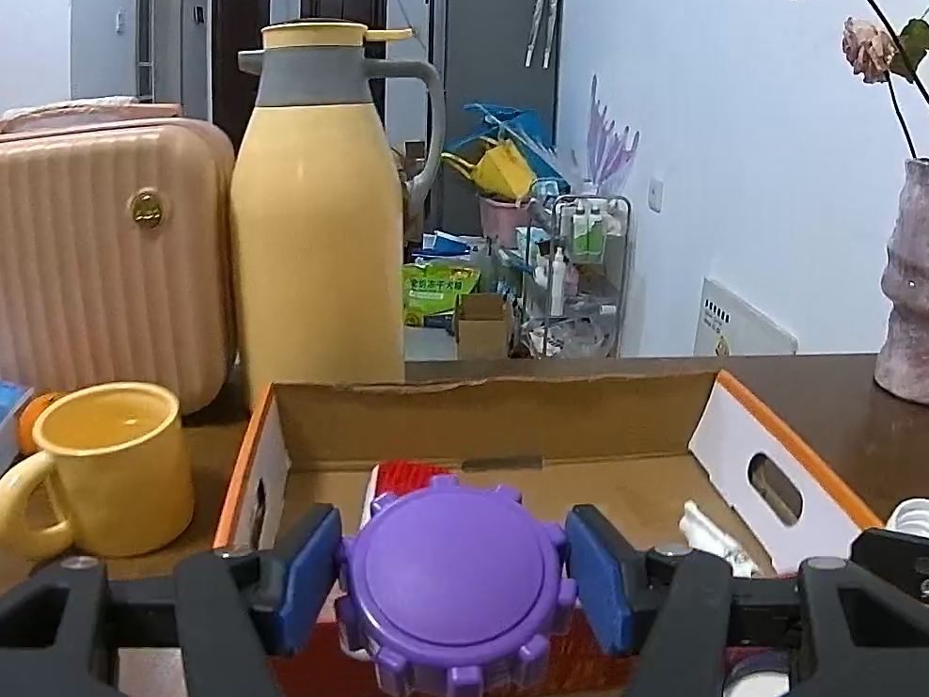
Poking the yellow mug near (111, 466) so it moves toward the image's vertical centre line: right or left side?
left
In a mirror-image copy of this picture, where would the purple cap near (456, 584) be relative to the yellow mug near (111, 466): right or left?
left
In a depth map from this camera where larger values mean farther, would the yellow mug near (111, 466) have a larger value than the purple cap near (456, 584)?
yes
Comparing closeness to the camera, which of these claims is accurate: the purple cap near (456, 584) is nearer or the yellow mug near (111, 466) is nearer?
the purple cap is nearer
